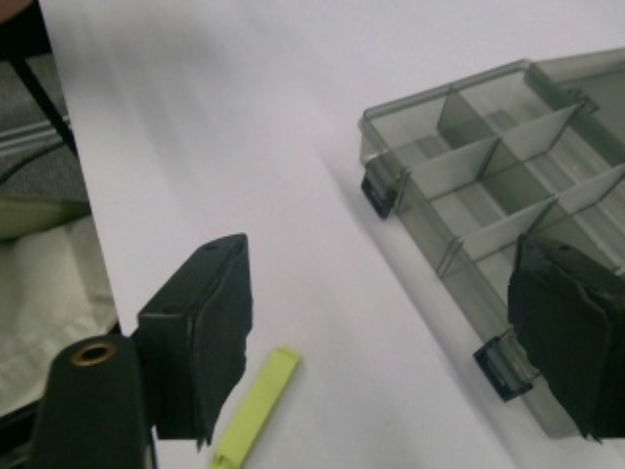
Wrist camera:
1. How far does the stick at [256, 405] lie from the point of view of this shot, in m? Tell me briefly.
Roughly 0.193 metres.
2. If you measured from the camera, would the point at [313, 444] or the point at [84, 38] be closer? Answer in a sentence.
The point at [313, 444] is nearer the lens.
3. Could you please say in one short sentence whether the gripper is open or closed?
The gripper is open.
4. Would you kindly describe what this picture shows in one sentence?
Two dark gripper fingers are held above a white table, on which there are a yellow-green strip and a translucent grey box divided into compartments.
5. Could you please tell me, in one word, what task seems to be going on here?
Grasping
